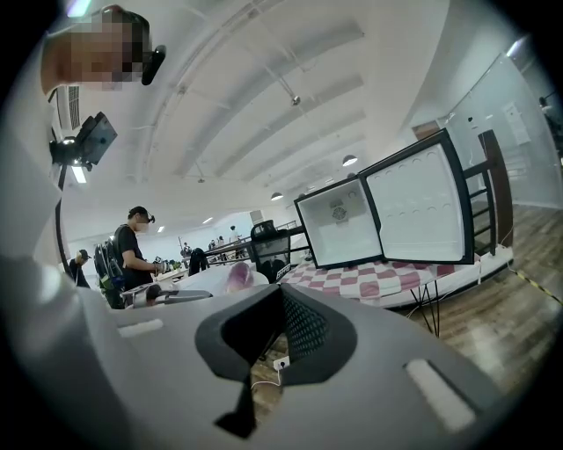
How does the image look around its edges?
Dark and curved, with fisheye distortion.
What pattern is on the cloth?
It has a checkered pattern of pinkish-red and white squares.
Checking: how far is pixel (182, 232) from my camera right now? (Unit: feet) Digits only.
14.4
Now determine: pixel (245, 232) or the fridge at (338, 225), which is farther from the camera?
pixel (245, 232)
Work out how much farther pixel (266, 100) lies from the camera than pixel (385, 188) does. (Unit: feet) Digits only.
6.2
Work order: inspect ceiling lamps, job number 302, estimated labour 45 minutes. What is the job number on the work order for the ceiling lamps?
The job number is 302.
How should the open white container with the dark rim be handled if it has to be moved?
Close its lid first, then hold it firmly with both hands and keep it level.
